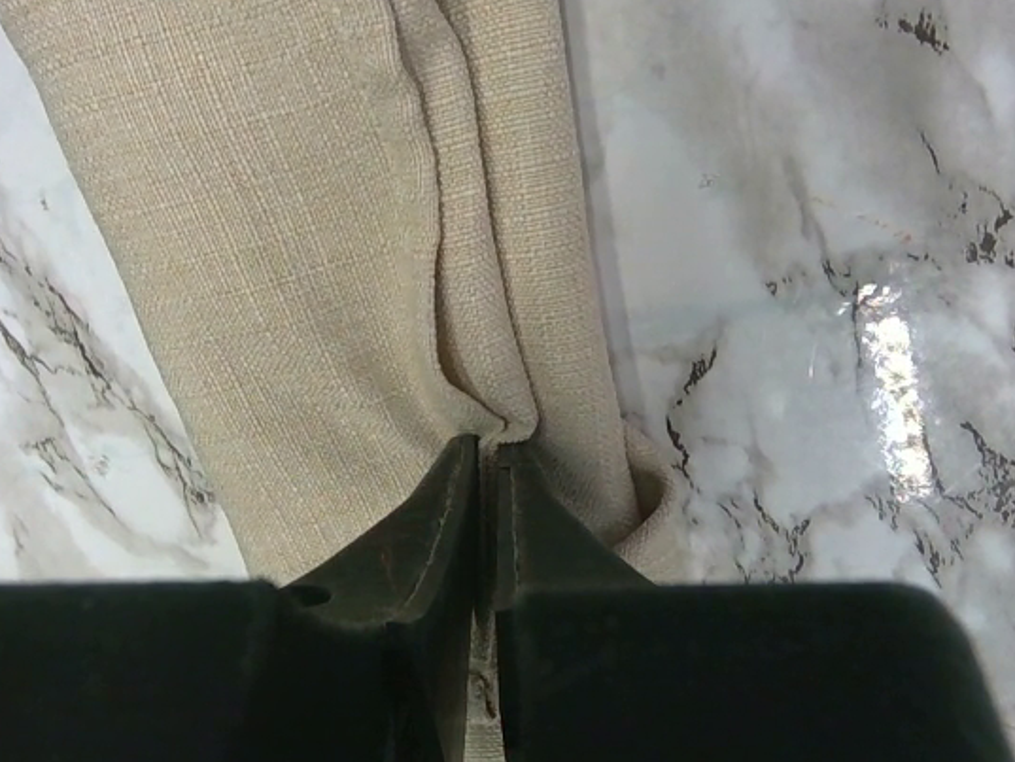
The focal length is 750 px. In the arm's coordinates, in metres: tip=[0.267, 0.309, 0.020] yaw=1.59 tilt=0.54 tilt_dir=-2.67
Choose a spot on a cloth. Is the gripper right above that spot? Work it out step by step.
Cloth: pixel (309, 99)
Spot straight below the gripper: (502, 436)
Offset right in the picture: about -0.025 m
Offset up in the picture: about 0.068 m
Picture right, in the arm's axes = (cos(yaw), sin(yaw)) = (cos(1.59), sin(1.59)) = (-0.019, 1.000)
Picture up, in the arm's axes = (-sin(yaw), cos(yaw)) = (-1.000, -0.019)
Move = offset right * picture right + offset up * picture up = -0.025 * (-0.019, 1.000) + 0.068 * (-1.000, -0.019) = (-0.068, -0.026) m
New position = tip + move = (0.267, 0.309) + (-0.068, -0.026) = (0.199, 0.283) m
Length of the move = sqrt((-0.068)^2 + (-0.026)^2) = 0.073 m
Lined up (within 0.02 m)? 0.073 >= 0.02, so no
